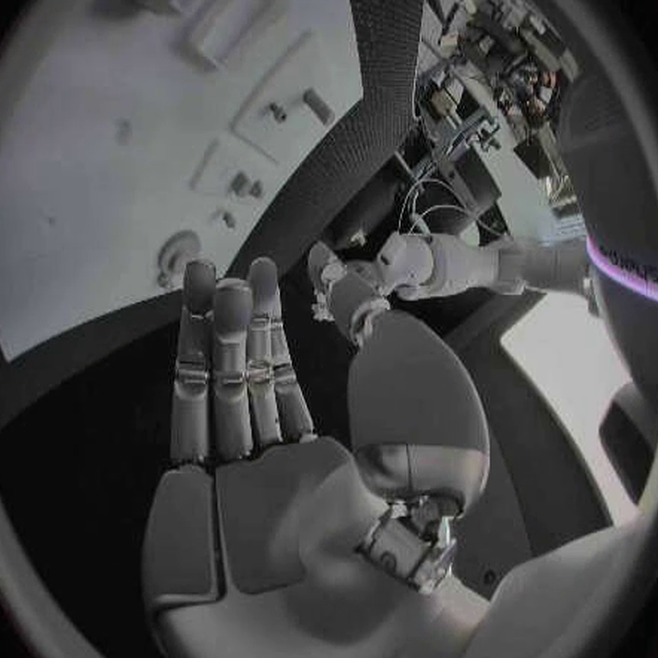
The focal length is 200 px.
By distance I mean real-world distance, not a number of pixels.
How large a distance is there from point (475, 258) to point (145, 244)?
0.601 meters

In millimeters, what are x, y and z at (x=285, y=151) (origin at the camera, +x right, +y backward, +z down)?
(-59, -230, -198)

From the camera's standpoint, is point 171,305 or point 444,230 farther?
point 444,230

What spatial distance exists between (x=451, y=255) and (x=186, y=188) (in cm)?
47.5

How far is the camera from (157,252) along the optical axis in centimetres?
18.0

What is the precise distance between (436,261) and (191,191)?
439 mm

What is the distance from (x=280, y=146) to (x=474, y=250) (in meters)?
0.447

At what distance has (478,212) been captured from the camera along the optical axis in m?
0.963

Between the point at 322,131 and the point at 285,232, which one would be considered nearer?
the point at 322,131

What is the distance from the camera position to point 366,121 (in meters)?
0.308

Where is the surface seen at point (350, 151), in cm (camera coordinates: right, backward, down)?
(5.1, -37.1, -31.1)

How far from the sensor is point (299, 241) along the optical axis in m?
0.642

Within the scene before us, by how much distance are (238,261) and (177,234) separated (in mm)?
209

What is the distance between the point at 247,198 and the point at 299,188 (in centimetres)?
13.9

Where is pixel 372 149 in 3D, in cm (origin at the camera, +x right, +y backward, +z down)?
(11.9, -43.4, -37.3)

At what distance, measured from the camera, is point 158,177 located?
0.391 ft

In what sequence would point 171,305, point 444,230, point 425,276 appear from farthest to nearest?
point 444,230
point 425,276
point 171,305

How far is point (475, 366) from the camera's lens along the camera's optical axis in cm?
210.8

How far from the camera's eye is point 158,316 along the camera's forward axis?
0.280m

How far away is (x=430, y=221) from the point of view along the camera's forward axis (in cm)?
120.8

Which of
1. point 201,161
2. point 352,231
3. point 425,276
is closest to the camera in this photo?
point 201,161

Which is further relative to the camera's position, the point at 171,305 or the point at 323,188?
the point at 323,188

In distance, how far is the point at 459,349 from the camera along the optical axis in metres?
2.462
